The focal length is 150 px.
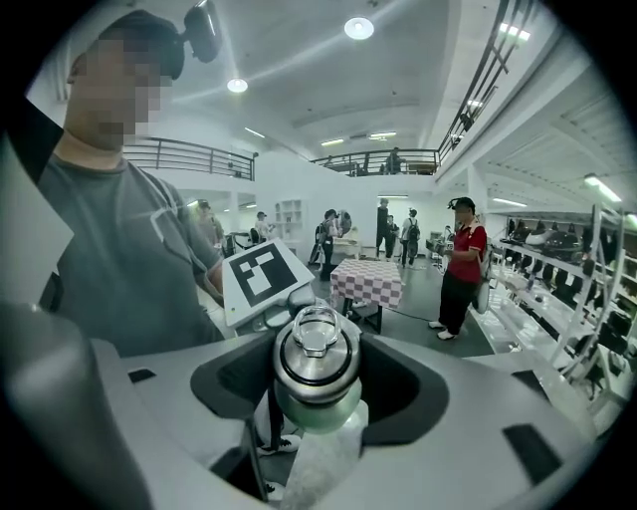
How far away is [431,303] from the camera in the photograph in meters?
2.304

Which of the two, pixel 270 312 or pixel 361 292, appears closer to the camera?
pixel 270 312

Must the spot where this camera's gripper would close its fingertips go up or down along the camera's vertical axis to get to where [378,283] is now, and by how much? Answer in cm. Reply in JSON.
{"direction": "down", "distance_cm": 17.6}

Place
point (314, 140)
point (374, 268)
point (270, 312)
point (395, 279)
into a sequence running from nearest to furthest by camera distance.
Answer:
point (270, 312) < point (395, 279) < point (374, 268) < point (314, 140)

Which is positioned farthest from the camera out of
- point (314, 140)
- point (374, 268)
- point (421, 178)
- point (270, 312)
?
point (314, 140)

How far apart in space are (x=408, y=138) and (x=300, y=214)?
6419 mm

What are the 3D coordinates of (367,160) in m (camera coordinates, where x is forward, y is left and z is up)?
(4.699, -1.762, 3.549)

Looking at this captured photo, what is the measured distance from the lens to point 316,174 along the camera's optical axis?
3724 mm

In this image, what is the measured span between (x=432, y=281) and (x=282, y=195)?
15.389 feet

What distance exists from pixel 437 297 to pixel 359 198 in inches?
110.34

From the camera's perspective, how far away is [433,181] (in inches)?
143.45

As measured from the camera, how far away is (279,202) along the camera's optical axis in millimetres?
4205

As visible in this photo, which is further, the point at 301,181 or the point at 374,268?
the point at 301,181

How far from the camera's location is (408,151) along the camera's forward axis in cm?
382.5

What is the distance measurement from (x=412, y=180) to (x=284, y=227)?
4205 millimetres

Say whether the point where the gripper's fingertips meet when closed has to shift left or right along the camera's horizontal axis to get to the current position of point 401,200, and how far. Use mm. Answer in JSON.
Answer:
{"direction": "right", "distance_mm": 3049}

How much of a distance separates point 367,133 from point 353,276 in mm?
7166

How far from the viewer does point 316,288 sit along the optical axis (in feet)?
9.899

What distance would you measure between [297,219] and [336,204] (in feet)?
3.879

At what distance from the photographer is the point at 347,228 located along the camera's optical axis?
3.629 metres

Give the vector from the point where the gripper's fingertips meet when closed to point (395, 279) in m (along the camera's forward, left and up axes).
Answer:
(1.242, -0.746, -0.137)

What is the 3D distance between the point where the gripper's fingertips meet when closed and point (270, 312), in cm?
4.8

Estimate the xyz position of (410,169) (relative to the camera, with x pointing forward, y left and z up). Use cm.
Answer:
(416.6, -309.3, 302.6)

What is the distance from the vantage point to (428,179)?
3.684m

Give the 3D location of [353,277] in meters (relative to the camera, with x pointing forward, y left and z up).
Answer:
(1.461, -0.348, -0.177)

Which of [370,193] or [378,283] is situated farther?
[370,193]

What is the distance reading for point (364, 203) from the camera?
3478mm
